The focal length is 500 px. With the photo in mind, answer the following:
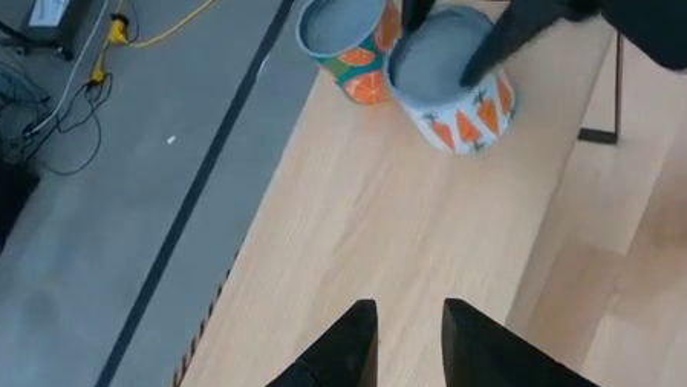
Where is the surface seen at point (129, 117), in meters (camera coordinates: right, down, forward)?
(-0.989, -0.350, 2.352)

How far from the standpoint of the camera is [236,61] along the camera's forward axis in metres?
2.12

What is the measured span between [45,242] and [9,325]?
39.2cm

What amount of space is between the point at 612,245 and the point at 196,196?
1729mm

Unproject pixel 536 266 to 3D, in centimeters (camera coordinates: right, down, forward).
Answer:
(15.9, 6.1, 39.9)

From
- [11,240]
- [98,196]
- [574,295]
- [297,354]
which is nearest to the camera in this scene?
[297,354]

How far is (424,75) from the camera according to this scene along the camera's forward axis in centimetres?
28.0

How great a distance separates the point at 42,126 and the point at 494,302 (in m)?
2.99

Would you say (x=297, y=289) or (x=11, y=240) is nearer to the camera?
(x=297, y=289)

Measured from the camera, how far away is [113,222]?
2118mm

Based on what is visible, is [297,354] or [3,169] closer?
[297,354]

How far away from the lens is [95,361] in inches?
73.24

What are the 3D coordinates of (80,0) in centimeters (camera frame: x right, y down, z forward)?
(-147.1, -107.4, 289.4)

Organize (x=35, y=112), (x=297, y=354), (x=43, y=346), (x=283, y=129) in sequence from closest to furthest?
1. (x=297, y=354)
2. (x=283, y=129)
3. (x=43, y=346)
4. (x=35, y=112)

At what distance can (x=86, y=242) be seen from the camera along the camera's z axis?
7.081 ft

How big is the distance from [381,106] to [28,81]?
10.438ft

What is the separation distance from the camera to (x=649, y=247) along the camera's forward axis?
1.194 ft

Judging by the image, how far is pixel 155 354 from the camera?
5.666ft

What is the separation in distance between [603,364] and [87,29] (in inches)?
123.84

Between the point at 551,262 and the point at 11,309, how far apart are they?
99.97 inches

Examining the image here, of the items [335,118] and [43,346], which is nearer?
[335,118]

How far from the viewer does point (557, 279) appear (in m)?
0.39

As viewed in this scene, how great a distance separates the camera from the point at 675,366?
327 millimetres
